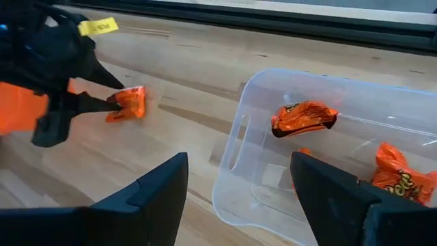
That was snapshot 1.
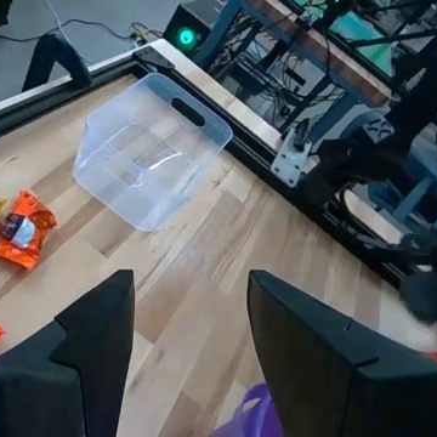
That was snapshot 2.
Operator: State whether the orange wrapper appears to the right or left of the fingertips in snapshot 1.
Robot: Right
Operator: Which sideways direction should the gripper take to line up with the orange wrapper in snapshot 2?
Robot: Left
